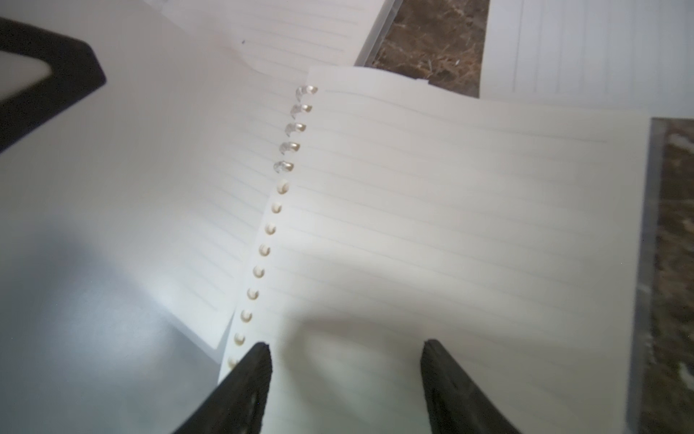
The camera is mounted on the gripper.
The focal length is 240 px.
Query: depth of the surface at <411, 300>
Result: 105 mm
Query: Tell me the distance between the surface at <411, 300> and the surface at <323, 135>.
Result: 88 mm
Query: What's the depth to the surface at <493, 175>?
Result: 106 mm
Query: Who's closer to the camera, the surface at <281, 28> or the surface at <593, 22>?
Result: the surface at <593, 22>
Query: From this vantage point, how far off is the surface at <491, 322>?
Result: 96 mm
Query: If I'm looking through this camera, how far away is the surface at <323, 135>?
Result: 130 mm
